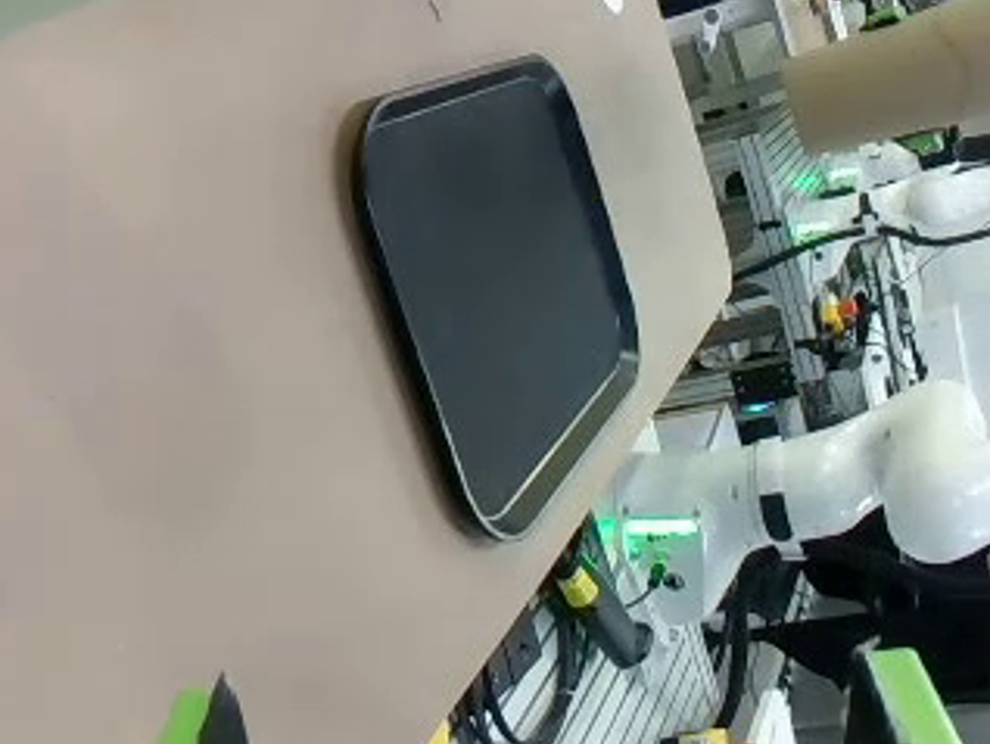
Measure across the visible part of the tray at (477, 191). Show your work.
Physical size ≈ 26.3 cm
Edges: (444, 83), (562, 476)
Size in the image = √((562 − 444)² + (476 − 83)²) = 410 px
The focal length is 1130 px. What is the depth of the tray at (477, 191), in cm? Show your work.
Depth = focal length × physical size ÷ size in the image = 1130 × 26.3 ÷ 410 = 72.5 cm
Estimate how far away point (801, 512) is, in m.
1.11
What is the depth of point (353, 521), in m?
0.52
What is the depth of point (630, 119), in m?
1.03
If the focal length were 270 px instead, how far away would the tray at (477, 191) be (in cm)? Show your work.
Depth = focal length × physical size ÷ size in the image = 270 × 26.3 ÷ 410 = 17.3 cm
